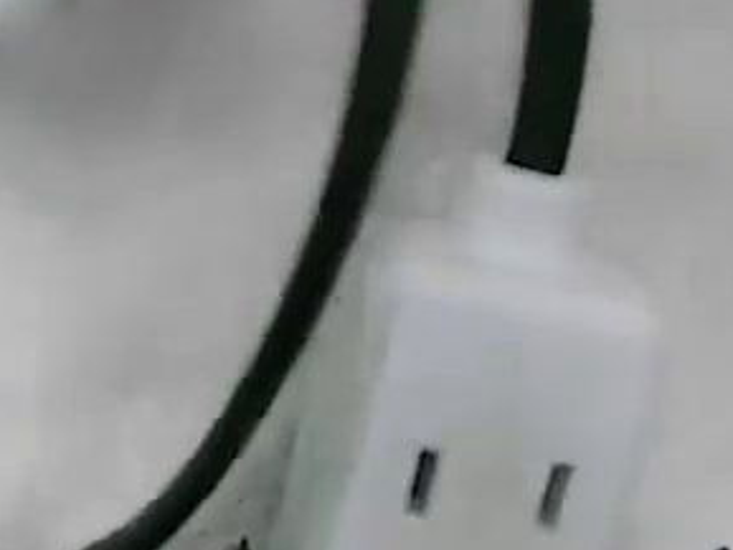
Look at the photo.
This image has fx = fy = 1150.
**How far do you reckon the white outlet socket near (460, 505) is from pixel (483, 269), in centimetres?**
2.4

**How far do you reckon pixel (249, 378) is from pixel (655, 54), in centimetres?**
4.8

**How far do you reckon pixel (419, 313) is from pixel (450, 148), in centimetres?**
1.6

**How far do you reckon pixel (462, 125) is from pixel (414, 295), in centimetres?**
1.6

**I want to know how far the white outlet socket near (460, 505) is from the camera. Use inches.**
4.5

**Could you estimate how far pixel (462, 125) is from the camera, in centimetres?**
10.7

